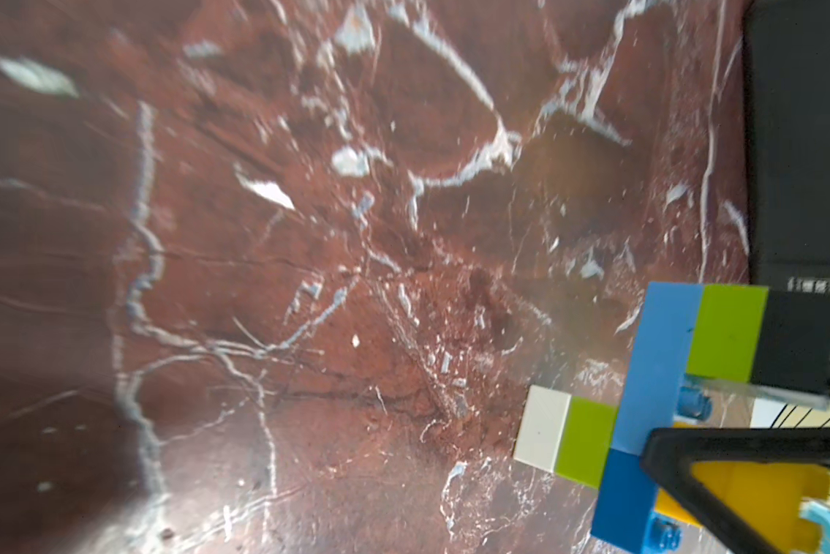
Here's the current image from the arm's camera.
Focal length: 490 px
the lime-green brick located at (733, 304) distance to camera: 18 cm
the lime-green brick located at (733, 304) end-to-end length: 3 cm
